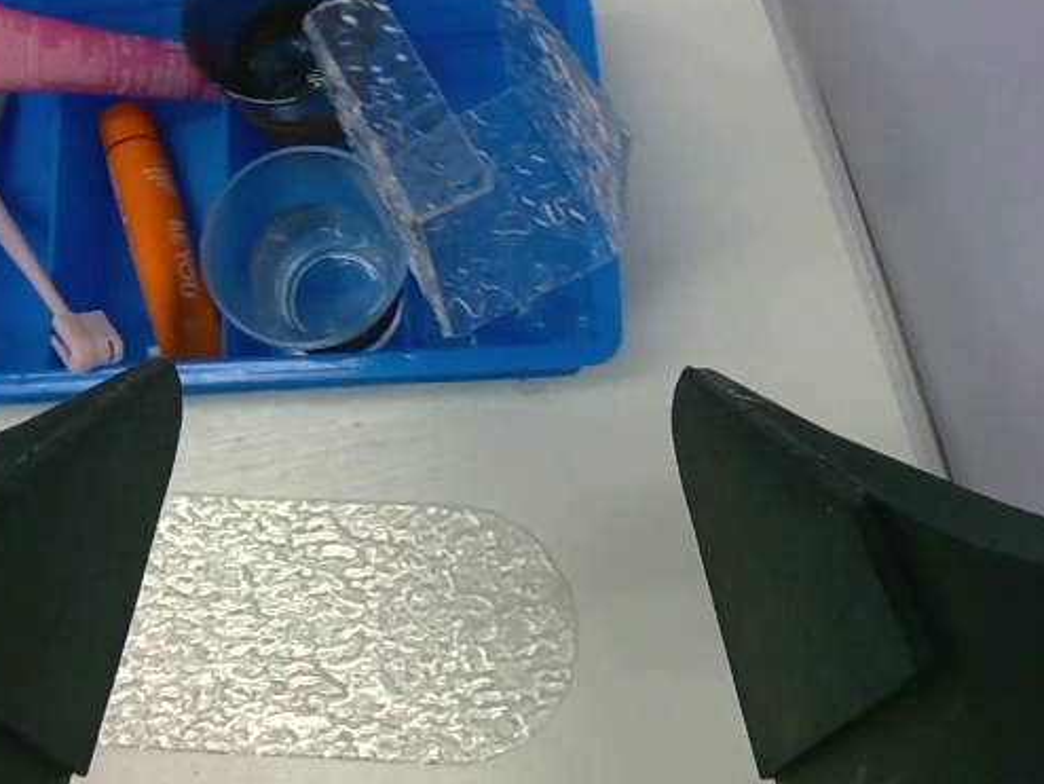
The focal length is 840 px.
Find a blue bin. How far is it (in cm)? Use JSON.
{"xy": [402, 366], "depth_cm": 34.5}
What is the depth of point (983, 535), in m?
0.07
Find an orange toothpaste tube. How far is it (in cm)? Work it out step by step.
Location: (148, 229)
Edges: (129, 242), (184, 226)
Size in the image = √((184 − 129)² + (242 − 226)²) = 57 px
Actual size ≈ 2.8 cm
Depth = focal length × actual size ÷ size in the image = 840 × 2.8 ÷ 57 = 41.3 cm
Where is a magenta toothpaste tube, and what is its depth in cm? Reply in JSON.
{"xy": [43, 49], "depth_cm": 37.9}
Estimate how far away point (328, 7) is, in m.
0.30
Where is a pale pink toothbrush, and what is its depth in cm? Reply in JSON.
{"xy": [26, 260], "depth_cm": 38.9}
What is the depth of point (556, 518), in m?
0.41
